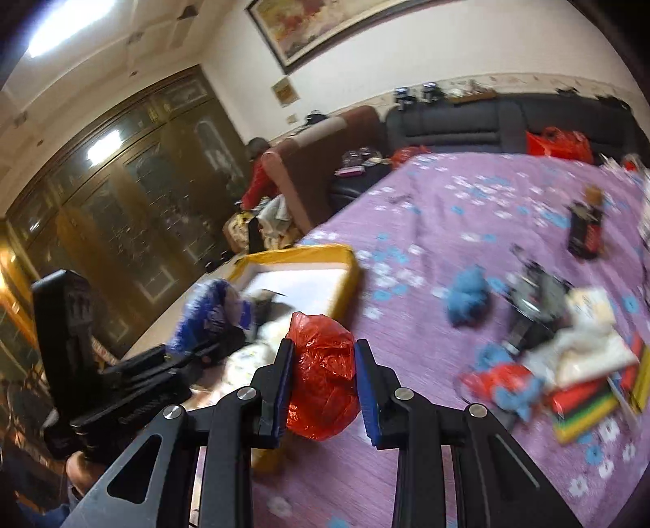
Determine whether the spot at pixel x=421, y=106 is positioned farther from the camera than the spot at pixel x=205, y=140. (yes/no) No.
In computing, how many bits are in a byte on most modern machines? Eight
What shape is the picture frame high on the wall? Rectangular
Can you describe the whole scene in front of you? You are in a room with a bed covered by a floral sheet, with assorted small items scattered on top of it. Your black gripper is around a crumpled plastic bag. Beyond the bed are a dark headboard, a brown padded seat, large wooden doors with glass panels and a framed picture on the wall.
How far back from the lens is the spot at pixel x=304, y=104? Approximately 201 cm.
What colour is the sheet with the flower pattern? Purple
